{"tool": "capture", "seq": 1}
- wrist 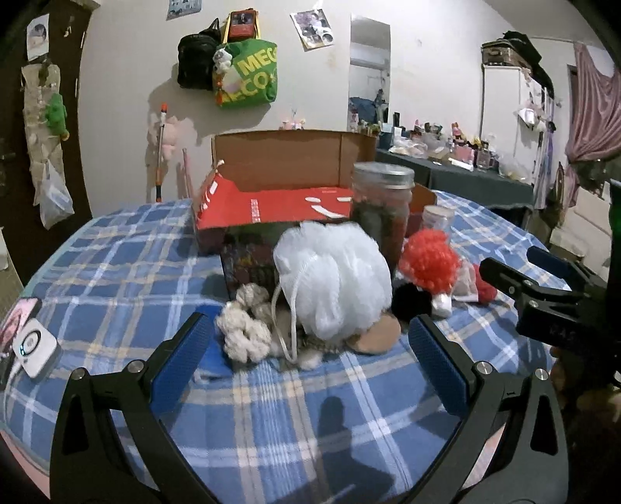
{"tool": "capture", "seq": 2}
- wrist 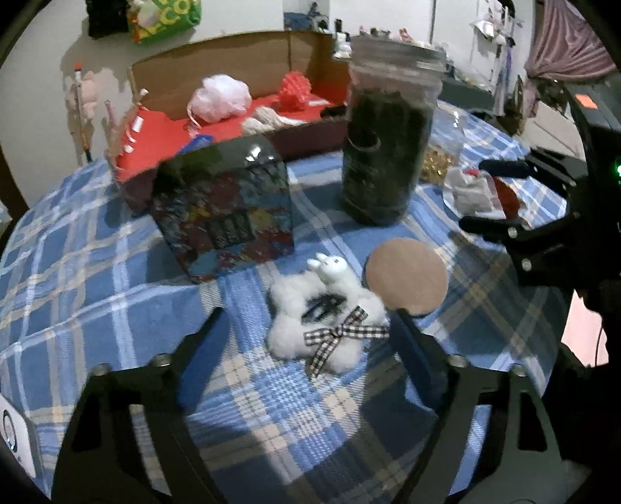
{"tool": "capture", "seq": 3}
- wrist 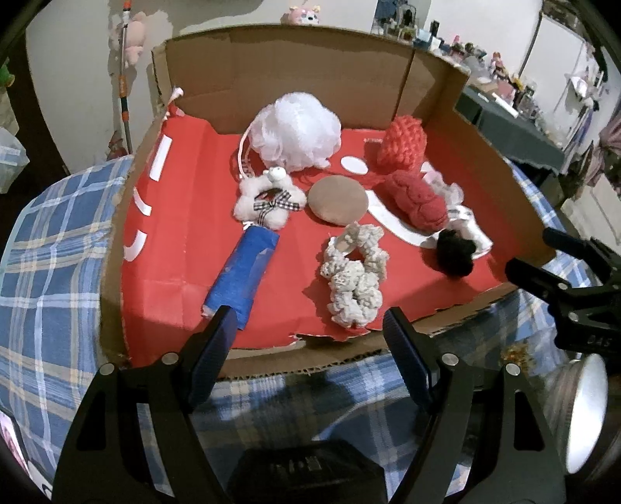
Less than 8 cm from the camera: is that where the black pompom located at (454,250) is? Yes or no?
No.
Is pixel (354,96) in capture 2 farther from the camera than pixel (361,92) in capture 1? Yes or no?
No.
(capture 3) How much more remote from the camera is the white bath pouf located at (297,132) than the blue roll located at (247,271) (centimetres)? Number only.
3.5
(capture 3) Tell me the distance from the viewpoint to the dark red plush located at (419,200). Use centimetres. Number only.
19.8
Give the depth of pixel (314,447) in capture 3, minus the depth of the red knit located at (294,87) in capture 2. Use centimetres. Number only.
-19.6
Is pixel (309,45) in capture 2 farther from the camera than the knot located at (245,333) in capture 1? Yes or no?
Yes.
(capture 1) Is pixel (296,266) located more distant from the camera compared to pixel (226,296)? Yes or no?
No.
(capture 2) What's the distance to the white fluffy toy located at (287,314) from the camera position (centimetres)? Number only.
11.3
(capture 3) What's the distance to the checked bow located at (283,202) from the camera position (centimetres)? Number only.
18.9
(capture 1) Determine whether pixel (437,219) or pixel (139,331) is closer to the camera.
pixel (139,331)
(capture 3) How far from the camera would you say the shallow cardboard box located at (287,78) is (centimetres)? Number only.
21.6
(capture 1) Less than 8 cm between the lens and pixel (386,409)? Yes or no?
No.
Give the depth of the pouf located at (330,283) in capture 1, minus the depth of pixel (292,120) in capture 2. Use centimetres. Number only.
-14.4
